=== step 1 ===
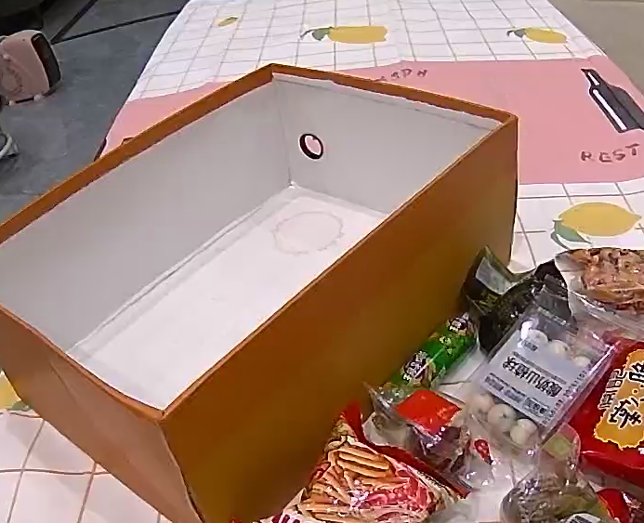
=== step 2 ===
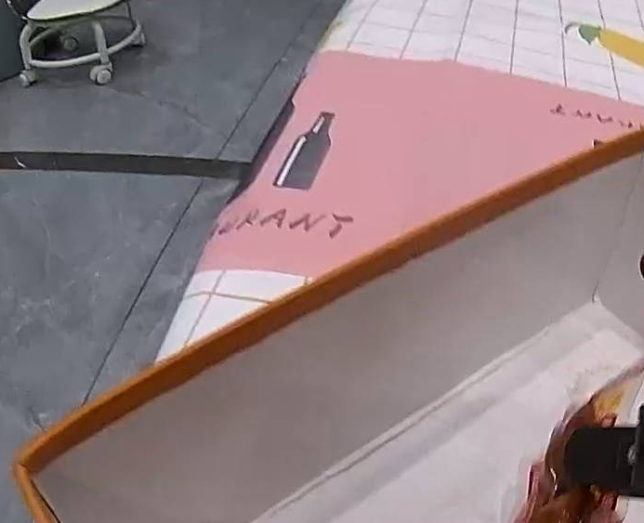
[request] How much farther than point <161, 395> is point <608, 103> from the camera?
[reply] 356 millimeters
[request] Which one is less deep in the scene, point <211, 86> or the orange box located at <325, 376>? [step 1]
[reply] the orange box located at <325, 376>
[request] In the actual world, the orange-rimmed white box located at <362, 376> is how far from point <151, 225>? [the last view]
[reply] 864 millimeters
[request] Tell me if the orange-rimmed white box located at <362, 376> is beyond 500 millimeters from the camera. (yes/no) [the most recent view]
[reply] no
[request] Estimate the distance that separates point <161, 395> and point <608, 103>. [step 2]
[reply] 488 millimeters
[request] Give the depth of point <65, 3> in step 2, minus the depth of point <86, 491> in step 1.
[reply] 1026 millimeters
